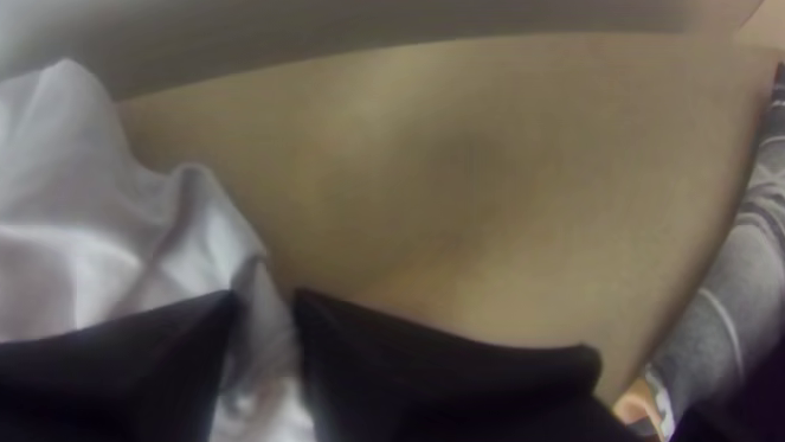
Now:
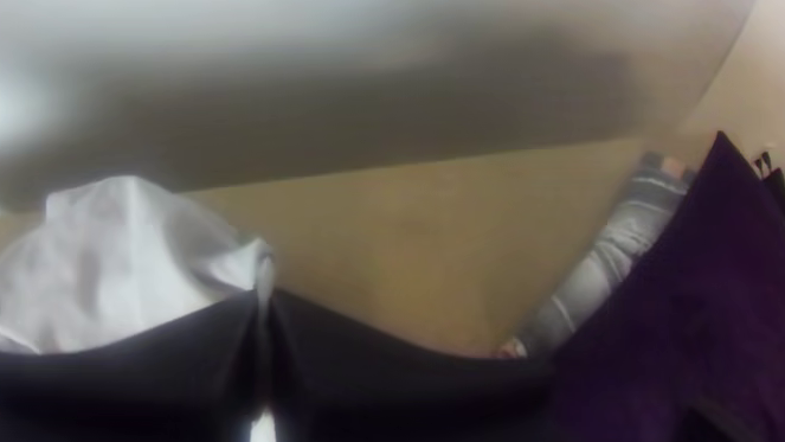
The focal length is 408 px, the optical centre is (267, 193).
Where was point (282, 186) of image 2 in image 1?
[235, 78]
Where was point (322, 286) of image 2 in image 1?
[312, 266]
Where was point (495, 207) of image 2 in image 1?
[617, 120]
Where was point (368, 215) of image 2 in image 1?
[398, 124]
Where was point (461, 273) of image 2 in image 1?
[572, 241]
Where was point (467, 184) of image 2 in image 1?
[568, 74]
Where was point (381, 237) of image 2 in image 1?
[426, 168]
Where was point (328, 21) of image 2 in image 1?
out of view
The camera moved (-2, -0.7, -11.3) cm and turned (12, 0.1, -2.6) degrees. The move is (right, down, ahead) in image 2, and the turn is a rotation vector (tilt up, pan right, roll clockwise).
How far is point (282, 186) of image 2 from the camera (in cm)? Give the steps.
In image 1: (235, 78)
Lens distortion: small
With the camera's turn undone = (235, 78) rotated by (-12, -0.1, 2.6) degrees = (239, 165)
Shift in x = 239 - 282 = -43 px
Pixels from centre = 239 - 267 = -28 px
Depth = (focal length * move right - pixels from centre * move ahead) / shift = (408 * (-2) - (-28) * (-11.3)) / (-43) = (-816 - 316.4) / (-43) = -1132.4 / (-43) = 26.3 cm
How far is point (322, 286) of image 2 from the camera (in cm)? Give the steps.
In image 1: (312, 266)
Lens distortion: small
With the camera's turn undone = (312, 266) rotated by (-12, -0.1, 2.6) degrees = (309, 361)
Shift in y = 361 - 286 = 75 px
Pixels from centre = 361 - 193 = 168 px
Depth = (focal length * move down - pixels from centre * move ahead) / shift = (408 * (-0.7) - 168 * (-11.3)) / 75 = (-285.6 - (-1898.4)) / 75 = 1612.8 / 75 = 21.5 cm
